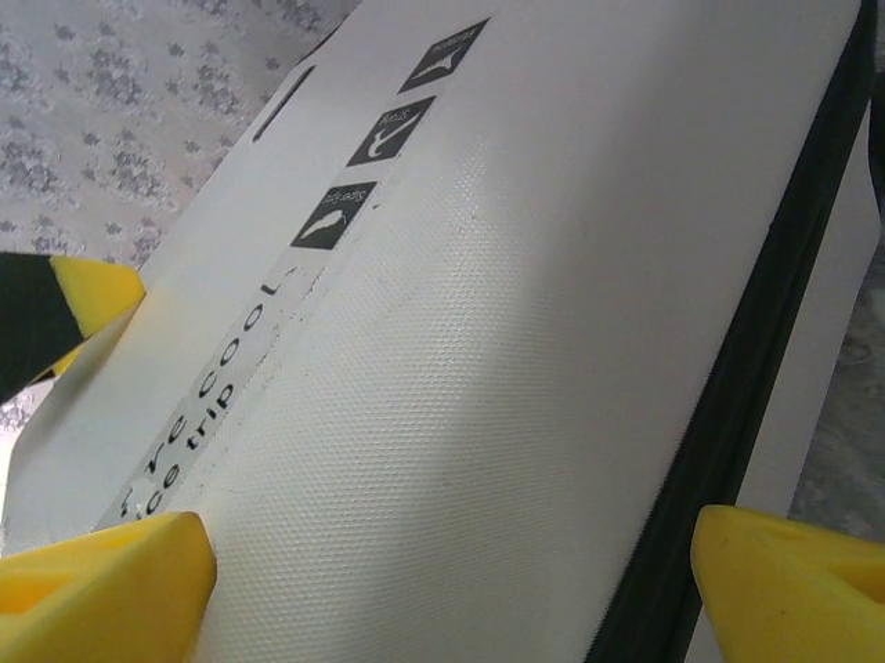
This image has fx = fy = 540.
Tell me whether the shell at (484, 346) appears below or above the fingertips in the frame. Above.
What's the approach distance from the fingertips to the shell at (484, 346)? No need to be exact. 1 cm.
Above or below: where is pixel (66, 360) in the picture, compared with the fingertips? Above.
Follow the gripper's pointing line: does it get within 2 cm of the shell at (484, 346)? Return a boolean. False
